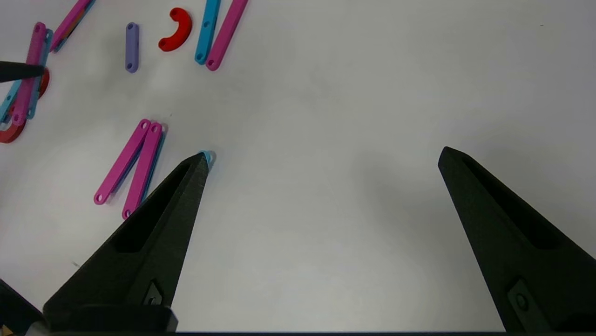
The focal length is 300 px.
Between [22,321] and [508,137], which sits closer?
[508,137]

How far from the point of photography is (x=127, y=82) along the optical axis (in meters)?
0.450

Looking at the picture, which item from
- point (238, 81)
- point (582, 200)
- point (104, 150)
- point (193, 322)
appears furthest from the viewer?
point (104, 150)

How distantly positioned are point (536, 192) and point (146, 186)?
42.2 cm

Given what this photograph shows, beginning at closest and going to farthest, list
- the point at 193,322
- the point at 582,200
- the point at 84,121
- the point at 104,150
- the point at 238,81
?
the point at 582,200
the point at 193,322
the point at 238,81
the point at 104,150
the point at 84,121

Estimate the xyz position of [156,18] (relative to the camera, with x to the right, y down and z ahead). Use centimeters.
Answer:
(-22.2, -23.5, 46.4)

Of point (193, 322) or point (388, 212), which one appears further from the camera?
point (193, 322)

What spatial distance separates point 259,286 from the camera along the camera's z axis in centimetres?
31.2

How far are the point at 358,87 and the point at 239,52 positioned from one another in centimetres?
17.0

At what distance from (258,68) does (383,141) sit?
18.3 centimetres

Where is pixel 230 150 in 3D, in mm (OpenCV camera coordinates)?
(-84, -26, 365)

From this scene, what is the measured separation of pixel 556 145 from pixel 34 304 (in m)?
0.630

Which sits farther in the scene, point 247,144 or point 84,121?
point 84,121

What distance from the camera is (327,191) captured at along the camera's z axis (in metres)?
0.316

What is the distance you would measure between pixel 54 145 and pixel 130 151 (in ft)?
0.572

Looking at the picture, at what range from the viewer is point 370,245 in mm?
290

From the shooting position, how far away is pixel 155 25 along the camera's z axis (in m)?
0.461

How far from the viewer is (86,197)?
1.378 ft

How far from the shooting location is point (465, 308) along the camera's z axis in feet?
0.832

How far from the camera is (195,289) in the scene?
1.096ft

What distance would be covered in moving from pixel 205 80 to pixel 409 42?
25.8 centimetres

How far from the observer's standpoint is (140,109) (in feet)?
1.403

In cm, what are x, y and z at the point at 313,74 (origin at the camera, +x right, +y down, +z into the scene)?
(1.5, -11.4, 35.5)
